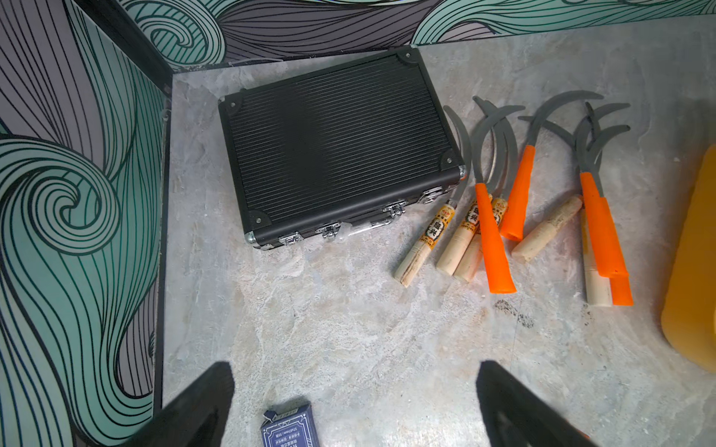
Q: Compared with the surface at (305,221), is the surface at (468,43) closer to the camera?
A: no
